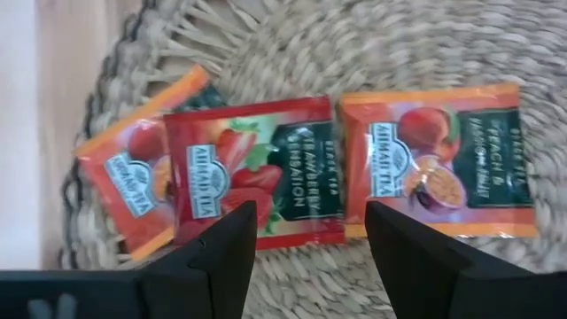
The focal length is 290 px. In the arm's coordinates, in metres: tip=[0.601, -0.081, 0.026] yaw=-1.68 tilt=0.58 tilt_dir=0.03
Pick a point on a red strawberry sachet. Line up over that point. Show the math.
Red strawberry sachet: pixel (258, 181)
Going straight down, the gripper lands at: (314, 212)
Gap right in the image ≈ -0.025 m
Gap up in the image ≈ 0.013 m
Image right, in the arm's axes = (cos(yaw), sin(yaw)) = (cos(-1.68), sin(-1.68)) = (-0.109, -0.994)
Image up, in the arm's axes = (-sin(yaw), cos(yaw)) = (0.994, -0.109)
Move = gap right * image right + gap up * image up = -0.025 * (-0.109, -0.994) + 0.013 * (0.994, -0.109) = (0.016, 0.023) m
New position = tip + move = (0.601, -0.081) + (0.016, 0.023) = (0.617, -0.058) m
Length of the move = sqrt(0.016^2 + 0.023^2) = 0.028 m
Lined up before the move (within 0.02 m)? 0.028 >= 0.02, so no
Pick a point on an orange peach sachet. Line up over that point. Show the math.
Orange peach sachet: pixel (438, 159)
Going straight down, the gripper lands at: (314, 212)
Gap right in the image ≈ 0.053 m
Gap up in the image ≈ 0.022 m
Image right, in the arm's axes = (cos(yaw), sin(yaw)) = (cos(-1.68), sin(-1.68)) = (-0.109, -0.994)
Image up, in the arm's axes = (-sin(yaw), cos(yaw)) = (0.994, -0.109)
Move = gap right * image right + gap up * image up = 0.053 * (-0.109, -0.994) + 0.022 * (0.994, -0.109) = (0.016, -0.055) m
New position = tip + move = (0.601, -0.081) + (0.016, -0.055) = (0.617, -0.136) m
Length of the move = sqrt(0.016^2 + (-0.055)^2) = 0.057 m
Lined up before the move (within 0.02 m)? 0.057 >= 0.02, so no
